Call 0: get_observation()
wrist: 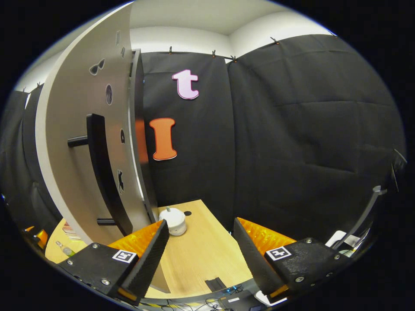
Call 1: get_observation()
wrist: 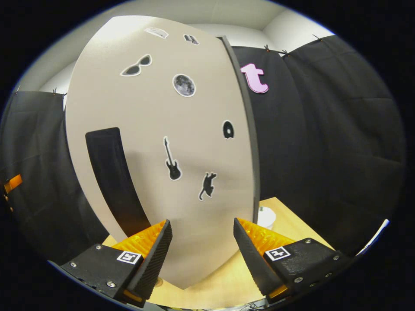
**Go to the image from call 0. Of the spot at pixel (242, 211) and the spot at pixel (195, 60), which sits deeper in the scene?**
the spot at pixel (242, 211)

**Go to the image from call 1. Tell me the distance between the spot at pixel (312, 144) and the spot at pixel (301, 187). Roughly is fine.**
roughly 162 mm

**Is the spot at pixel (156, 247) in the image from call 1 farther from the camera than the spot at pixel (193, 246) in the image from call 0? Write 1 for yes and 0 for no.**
0

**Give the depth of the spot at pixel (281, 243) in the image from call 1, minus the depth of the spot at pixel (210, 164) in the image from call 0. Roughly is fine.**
-347 mm

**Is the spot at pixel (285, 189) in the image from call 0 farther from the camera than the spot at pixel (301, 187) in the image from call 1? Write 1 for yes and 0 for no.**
0

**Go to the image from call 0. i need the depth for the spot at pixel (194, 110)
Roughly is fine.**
roughly 375 mm

